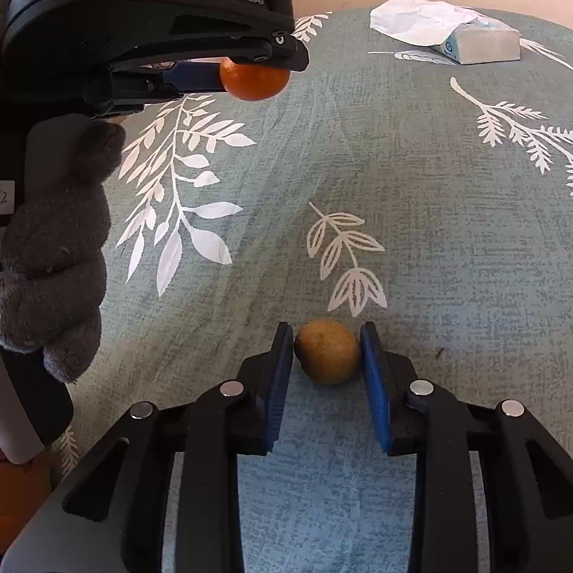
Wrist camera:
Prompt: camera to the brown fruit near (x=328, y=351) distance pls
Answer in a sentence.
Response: Seen from the camera, the brown fruit near (x=328, y=351) lies at a depth of 10.7 cm.

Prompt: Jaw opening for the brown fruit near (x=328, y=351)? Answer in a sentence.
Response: The brown fruit near (x=328, y=351) has a width of 2.5 cm.

